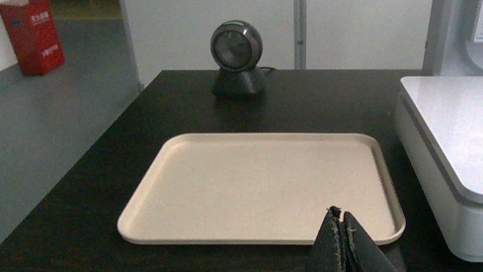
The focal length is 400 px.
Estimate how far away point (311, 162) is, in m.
0.54
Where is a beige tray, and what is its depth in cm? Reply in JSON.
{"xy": [214, 188], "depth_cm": 49.0}
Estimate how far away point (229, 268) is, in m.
0.38
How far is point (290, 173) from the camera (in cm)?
51.3
